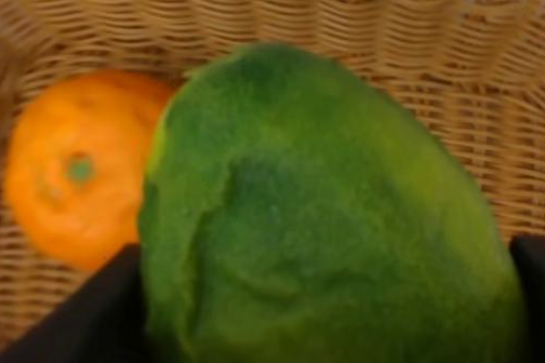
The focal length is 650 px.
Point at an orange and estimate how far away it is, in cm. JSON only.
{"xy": [79, 147], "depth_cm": 23.8}
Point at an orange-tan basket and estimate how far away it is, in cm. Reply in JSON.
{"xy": [526, 61], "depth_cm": 28.3}
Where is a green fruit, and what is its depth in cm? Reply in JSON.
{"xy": [315, 230], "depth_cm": 8.8}
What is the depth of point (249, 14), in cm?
27.5
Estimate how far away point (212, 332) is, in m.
0.088
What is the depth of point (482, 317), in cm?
9.1
